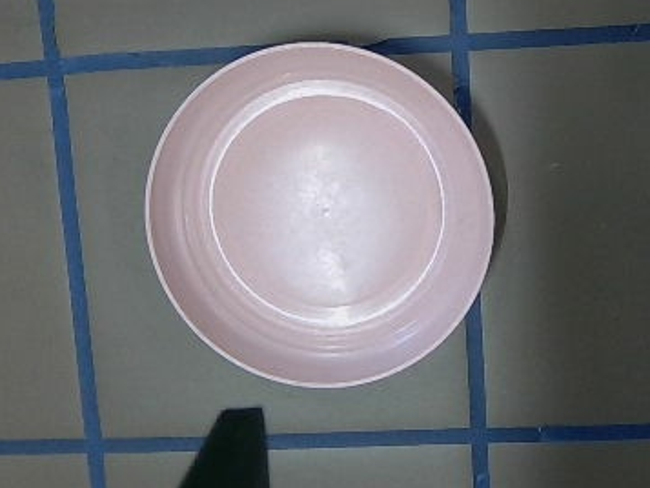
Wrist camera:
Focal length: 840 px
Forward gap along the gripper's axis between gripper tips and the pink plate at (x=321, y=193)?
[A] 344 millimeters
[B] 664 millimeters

[A]

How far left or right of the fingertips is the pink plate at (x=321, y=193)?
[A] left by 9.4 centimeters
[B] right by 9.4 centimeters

[A]

